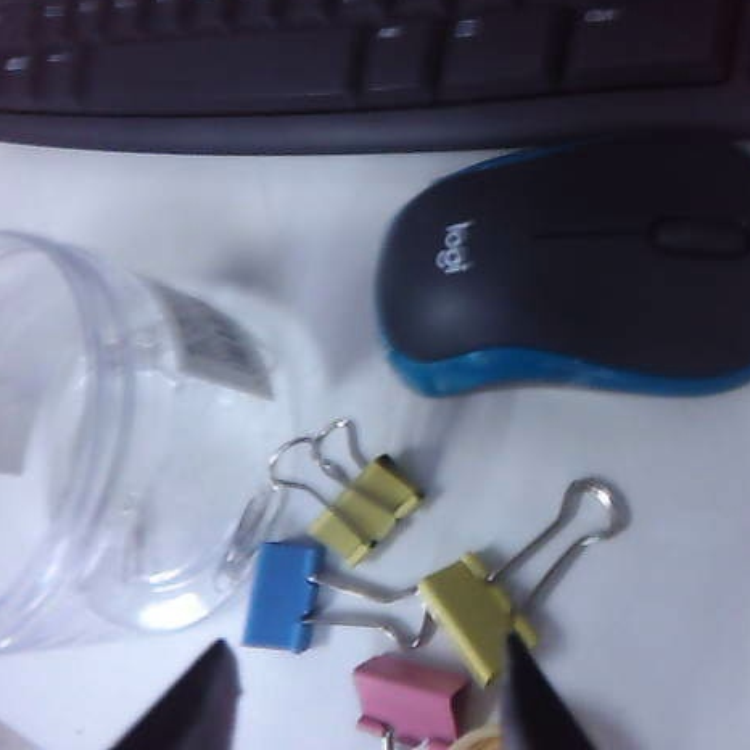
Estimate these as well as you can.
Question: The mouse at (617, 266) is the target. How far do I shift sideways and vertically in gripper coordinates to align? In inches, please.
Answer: It's 1.7 in right and 0.9 in up in the gripper's frame.

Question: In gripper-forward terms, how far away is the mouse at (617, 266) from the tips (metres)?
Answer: Roughly 0.073 m ahead of the tips.

